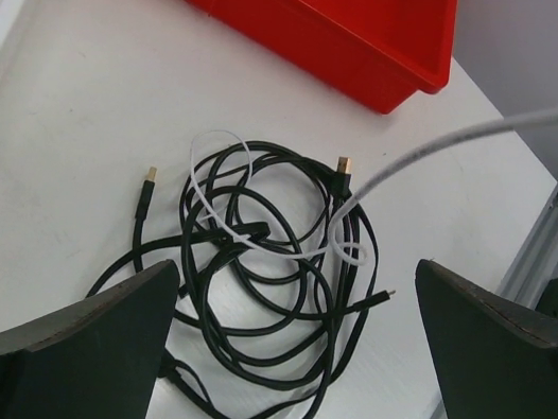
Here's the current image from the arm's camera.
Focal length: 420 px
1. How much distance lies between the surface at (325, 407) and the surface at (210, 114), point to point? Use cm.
Around 25.3 cm
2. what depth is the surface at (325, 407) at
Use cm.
Around 29.9 cm
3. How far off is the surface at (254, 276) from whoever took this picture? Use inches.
Around 12.3 in
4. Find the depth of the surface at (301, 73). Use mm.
Around 424 mm
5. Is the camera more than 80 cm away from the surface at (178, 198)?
No
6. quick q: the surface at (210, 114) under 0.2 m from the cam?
No
